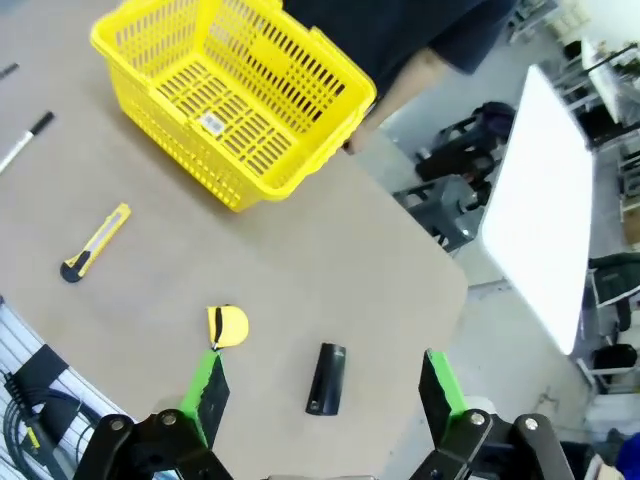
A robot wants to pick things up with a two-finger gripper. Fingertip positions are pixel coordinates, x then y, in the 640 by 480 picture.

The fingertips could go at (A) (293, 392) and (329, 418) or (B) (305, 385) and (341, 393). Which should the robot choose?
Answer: B

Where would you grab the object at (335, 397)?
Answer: [[303, 388], [345, 381]]

